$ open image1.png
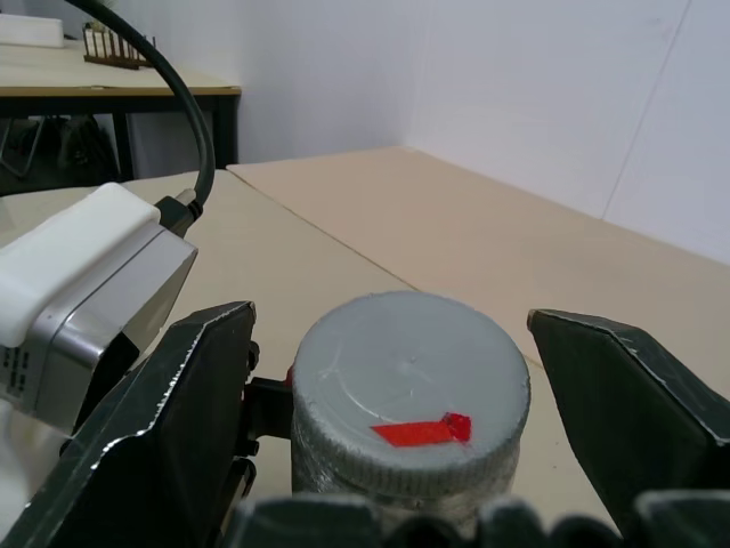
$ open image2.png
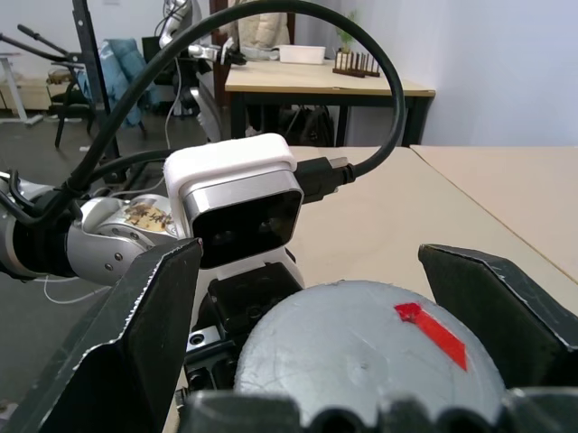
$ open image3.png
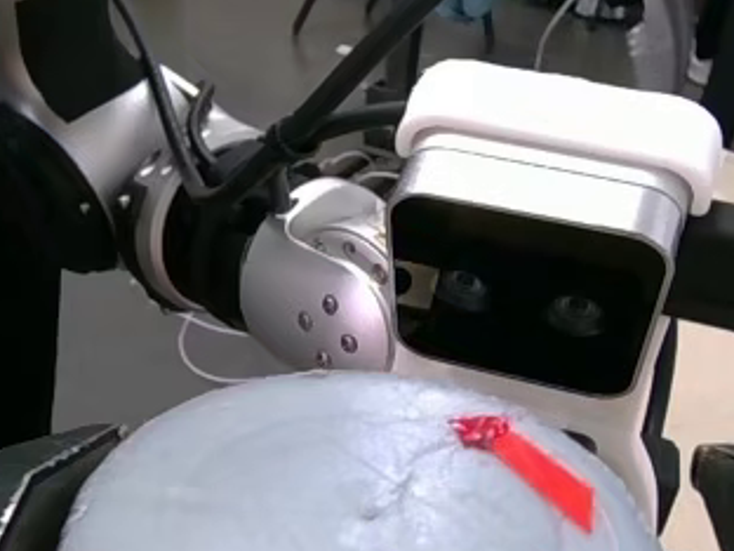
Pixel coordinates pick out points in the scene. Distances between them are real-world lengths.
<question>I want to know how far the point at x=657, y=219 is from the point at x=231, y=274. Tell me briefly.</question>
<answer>Around 18.6 cm.</answer>
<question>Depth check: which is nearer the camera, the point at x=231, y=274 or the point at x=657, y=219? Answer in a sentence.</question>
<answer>It looks like the point at x=657, y=219 is nearer.</answer>
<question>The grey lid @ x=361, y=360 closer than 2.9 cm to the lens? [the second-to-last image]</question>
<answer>No</answer>
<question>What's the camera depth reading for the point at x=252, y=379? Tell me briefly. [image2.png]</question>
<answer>Looks like 6.1 cm.</answer>
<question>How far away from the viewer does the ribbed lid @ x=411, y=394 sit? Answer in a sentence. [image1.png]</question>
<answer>I'd say 7.7 cm.</answer>
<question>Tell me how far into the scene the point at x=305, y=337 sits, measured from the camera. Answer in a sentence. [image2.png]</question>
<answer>Its depth is about 6.5 cm.</answer>
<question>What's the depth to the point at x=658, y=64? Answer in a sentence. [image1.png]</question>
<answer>The depth is 59.1 cm.</answer>
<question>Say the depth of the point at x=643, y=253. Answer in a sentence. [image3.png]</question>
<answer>I'd say 13.9 cm.</answer>
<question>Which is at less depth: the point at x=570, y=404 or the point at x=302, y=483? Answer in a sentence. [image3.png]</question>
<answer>Pretty sure it's the point at x=302, y=483.</answer>
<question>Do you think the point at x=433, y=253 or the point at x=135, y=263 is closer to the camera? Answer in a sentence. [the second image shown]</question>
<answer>The nearer one is the point at x=135, y=263.</answer>
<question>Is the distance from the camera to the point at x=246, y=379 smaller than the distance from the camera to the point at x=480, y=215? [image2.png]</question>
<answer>Yes</answer>
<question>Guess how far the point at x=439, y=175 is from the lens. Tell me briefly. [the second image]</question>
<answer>Roughly 59.6 cm from the viewpoint.</answer>
